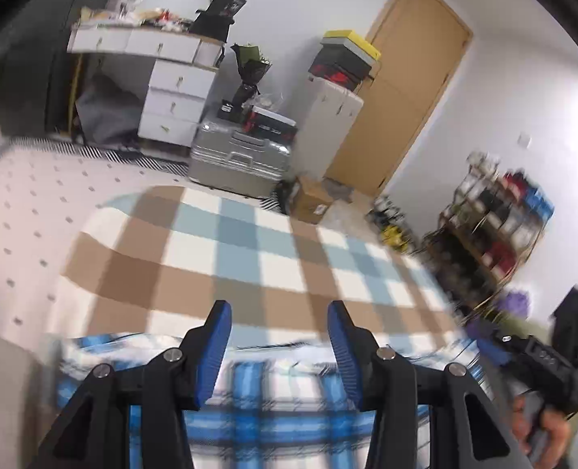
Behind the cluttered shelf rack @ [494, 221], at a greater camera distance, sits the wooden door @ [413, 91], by 0.637 m.
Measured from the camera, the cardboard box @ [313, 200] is 1.268 m away.
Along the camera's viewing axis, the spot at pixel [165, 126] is 1.105 m out.
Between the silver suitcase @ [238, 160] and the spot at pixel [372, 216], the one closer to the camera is the silver suitcase @ [238, 160].
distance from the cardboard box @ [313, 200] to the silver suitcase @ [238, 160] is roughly 0.426 m
